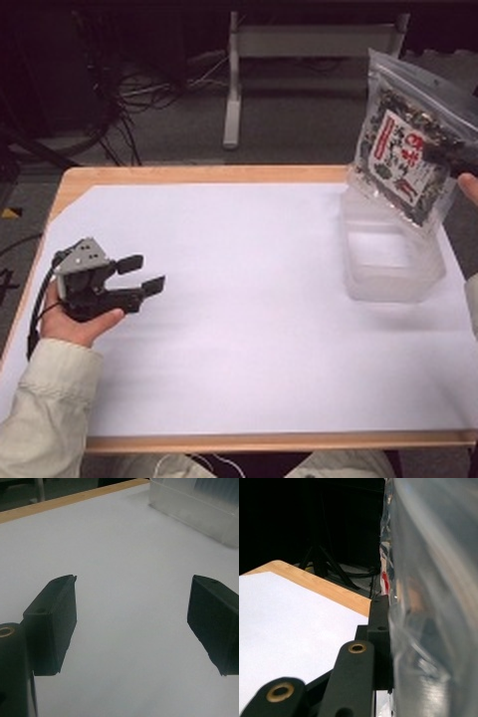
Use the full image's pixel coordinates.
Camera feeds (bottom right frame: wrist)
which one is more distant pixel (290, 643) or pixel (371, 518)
pixel (371, 518)

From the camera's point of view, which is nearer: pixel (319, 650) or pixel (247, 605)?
pixel (319, 650)

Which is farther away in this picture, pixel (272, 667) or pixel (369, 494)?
pixel (369, 494)

